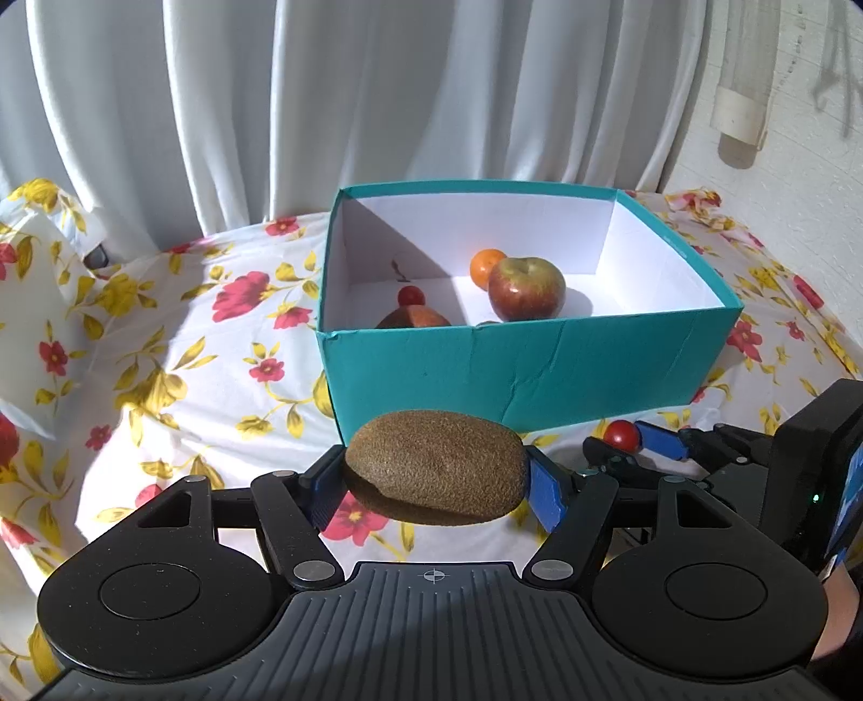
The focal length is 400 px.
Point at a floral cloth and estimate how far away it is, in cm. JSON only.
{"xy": [202, 376], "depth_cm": 31.7}
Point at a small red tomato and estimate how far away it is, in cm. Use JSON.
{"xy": [621, 434], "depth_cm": 26.0}
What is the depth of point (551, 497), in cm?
10.1
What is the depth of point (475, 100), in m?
0.482
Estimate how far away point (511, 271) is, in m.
0.332
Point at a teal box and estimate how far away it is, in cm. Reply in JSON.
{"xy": [645, 320], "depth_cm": 21.3}
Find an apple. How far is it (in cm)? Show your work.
Location: (526, 288)
Edge pixels: (488, 289), (566, 289)
Apparent size = 566 - 488 = 78 px
Real size ≈ 6.7 cm
Depth = focal length * real size / apparent size = 400 * 6.7 / 78 = 34.4 cm
